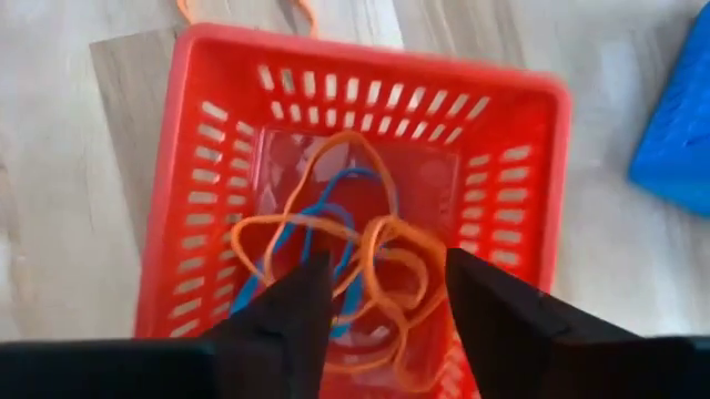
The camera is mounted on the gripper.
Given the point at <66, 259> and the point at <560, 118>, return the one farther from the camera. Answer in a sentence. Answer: The point at <66, 259> is farther.
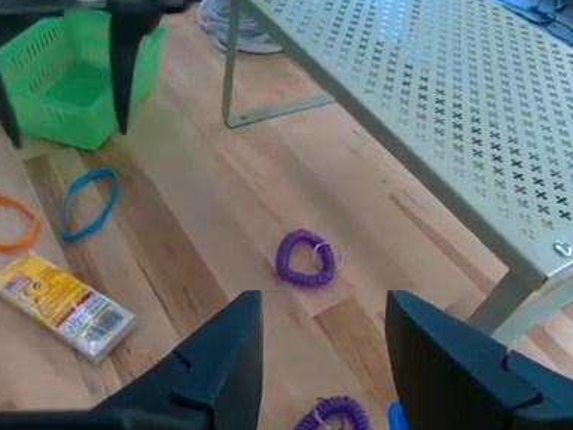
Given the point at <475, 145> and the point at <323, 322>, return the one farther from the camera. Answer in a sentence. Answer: The point at <323, 322> is farther.
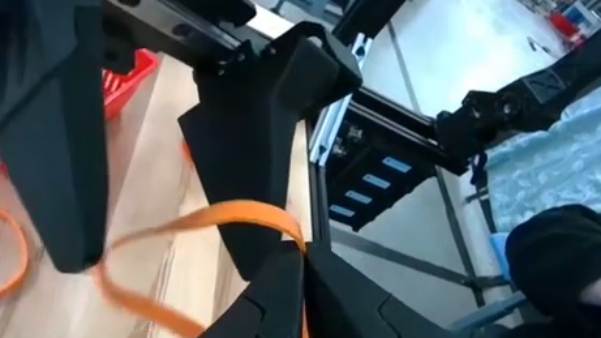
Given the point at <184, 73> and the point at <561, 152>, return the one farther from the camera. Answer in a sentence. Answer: The point at <561, 152> is farther.
